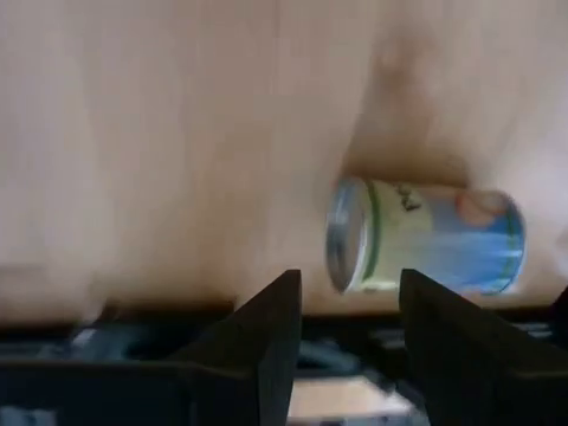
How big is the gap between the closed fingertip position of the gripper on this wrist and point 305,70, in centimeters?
12.9

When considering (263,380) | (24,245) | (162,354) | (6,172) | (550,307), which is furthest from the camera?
(550,307)

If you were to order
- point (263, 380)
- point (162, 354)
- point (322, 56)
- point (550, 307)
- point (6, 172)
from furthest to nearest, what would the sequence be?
point (550, 307)
point (162, 354)
point (6, 172)
point (322, 56)
point (263, 380)

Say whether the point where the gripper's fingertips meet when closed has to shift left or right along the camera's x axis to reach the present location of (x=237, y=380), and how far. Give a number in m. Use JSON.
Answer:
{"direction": "left", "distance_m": 0.024}

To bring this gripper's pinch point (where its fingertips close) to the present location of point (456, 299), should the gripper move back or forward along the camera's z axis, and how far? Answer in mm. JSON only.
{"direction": "back", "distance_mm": 27}

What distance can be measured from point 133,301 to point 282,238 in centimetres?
12.1

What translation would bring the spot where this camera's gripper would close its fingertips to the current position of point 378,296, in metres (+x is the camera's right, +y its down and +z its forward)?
(0.059, 0.049, 0.203)

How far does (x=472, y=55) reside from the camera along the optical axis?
19.7cm

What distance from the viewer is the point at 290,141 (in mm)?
221

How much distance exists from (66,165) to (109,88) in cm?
5.3

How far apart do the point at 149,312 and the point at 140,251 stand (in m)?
0.063

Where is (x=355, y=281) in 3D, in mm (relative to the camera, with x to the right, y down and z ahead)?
(38, 36, 199)

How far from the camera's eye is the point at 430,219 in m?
0.199

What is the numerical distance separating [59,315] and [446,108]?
300 millimetres

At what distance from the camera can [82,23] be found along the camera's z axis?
0.177 meters

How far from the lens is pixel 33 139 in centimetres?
20.8

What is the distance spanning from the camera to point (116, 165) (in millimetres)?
220

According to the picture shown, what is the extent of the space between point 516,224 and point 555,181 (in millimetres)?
82

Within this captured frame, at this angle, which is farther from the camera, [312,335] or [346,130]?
[312,335]

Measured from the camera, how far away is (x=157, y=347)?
280mm

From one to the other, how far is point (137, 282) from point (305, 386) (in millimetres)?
186

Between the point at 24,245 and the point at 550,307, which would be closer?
the point at 24,245

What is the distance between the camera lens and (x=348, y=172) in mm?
236

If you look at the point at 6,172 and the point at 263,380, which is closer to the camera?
the point at 263,380

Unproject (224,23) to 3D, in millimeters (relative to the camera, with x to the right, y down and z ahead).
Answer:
(-27, -88, 181)

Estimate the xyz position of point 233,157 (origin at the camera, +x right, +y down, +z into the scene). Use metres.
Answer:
(-0.028, -0.032, 0.224)

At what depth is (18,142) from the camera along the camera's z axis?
20.9cm
